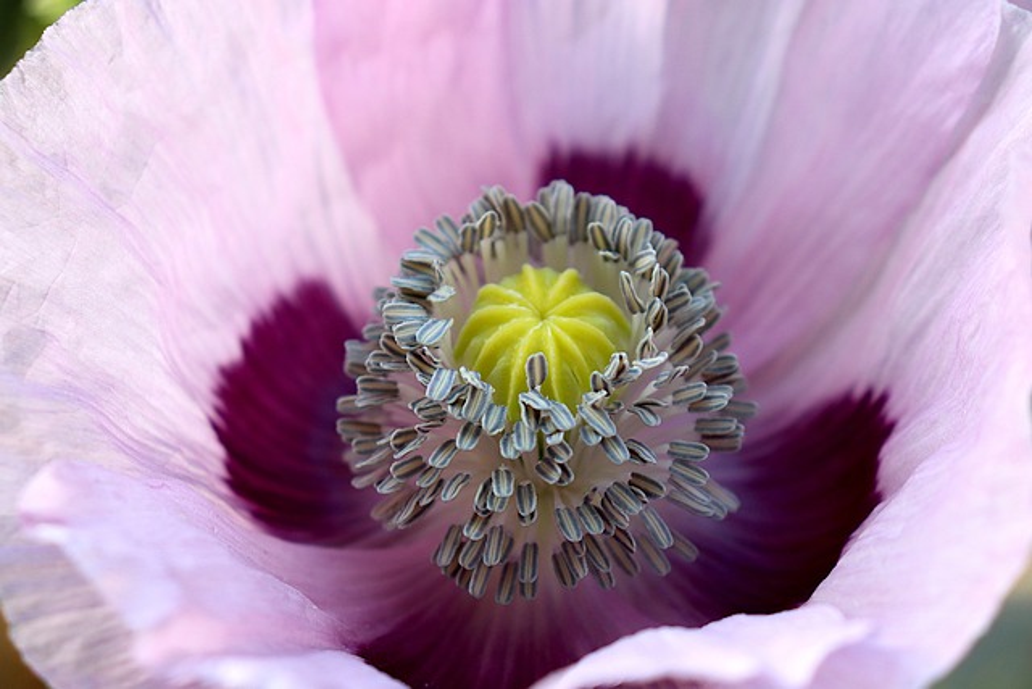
What's the camera depth reading for the ring of stamens? 7.2in
Along the viewing direction, how far away is the yellow stigma disc? 7.4in
What depth would a depth sensor at the camera report for the point at (810, 492)? 7.4in
Guess how far the point at (802, 392) is from the lens. 7.6in
distance from camera to the point at (155, 255)? 7.0in
please estimate depth for the point at (500, 333) 7.4in
